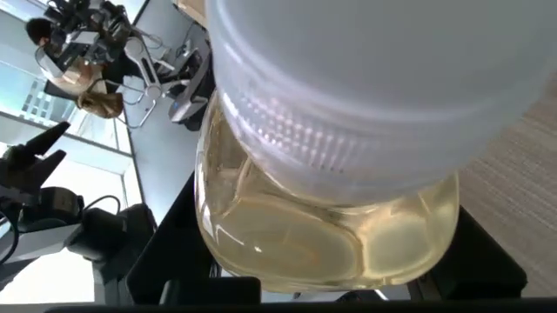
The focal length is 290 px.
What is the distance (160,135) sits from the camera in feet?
8.598

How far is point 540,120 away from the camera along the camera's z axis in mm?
255

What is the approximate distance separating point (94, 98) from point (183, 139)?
118.5 cm

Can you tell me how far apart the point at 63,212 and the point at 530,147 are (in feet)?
2.037

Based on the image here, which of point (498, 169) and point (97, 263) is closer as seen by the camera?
point (498, 169)

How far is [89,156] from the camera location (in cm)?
268.8

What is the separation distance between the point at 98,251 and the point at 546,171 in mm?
636

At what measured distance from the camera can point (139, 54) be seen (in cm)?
192.2

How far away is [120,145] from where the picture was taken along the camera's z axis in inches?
117.63

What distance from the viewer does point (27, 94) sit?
3.048 meters

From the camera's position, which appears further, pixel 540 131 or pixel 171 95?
pixel 171 95

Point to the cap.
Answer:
[374,70]

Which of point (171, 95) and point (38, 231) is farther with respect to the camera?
point (171, 95)

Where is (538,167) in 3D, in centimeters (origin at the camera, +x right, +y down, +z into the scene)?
(22.7, 1.1, 24.4)

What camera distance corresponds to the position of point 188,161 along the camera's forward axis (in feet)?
6.945

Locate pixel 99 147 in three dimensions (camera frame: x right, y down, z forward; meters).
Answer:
(-1.712, -0.068, 2.720)

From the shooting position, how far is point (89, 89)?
8.804 feet
